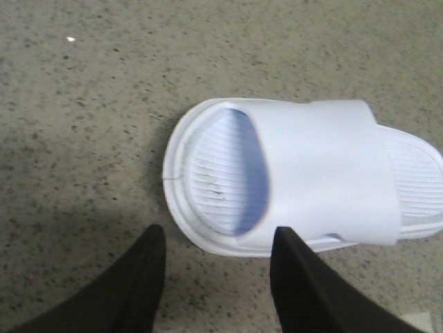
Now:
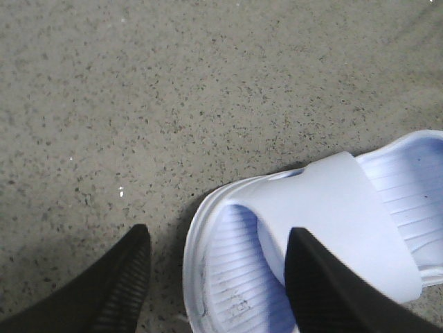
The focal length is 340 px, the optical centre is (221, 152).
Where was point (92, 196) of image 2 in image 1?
[176, 87]
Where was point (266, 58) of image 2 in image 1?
[353, 33]
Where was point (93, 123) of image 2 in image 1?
[192, 31]
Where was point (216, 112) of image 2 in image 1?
[295, 62]
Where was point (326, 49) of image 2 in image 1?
[413, 47]
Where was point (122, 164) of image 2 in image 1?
[205, 72]
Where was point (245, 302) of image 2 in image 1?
moved
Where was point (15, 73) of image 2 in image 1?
out of view
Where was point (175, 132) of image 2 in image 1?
[255, 64]
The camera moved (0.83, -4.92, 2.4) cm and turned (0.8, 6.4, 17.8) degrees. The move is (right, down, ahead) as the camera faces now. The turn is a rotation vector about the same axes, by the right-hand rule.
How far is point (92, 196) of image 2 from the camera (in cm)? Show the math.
Match in image 1: (176, 87)
Lens distortion: small
Corrected for the turn = (176, 87) rotated by (-0.8, -6.4, -17.8) degrees = (120, 113)
Disparity in y = 113 - 196 = -83 px
Pixels from centre = 113 - 152 = -39 px
Depth = (focal length · move down - pixels from centre · move ahead) / disparity = (340 · (-4.92) - (-39) · 2.4) / (-83) = (-1672.8 - (-93.6)) / (-83) = -1579.2 / (-83) = 19.0 cm
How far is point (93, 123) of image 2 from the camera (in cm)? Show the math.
Match in image 1: (192, 31)
Lens distortion: small
Corrected for the turn = (192, 31) rotated by (-0.8, -6.4, -17.8) degrees = (118, 54)
Disparity in y = 54 - 123 = -69 px
Pixels from centre = 54 - 152 = -98 px
Depth = (focal length · move down - pixels from centre · move ahead) / disparity = (340 · (-4.92) - (-98) · 2.4) / (-69) = (-1672.8 - (-235.2)) / (-69) = -1437.6 / (-69) = 20.8 cm
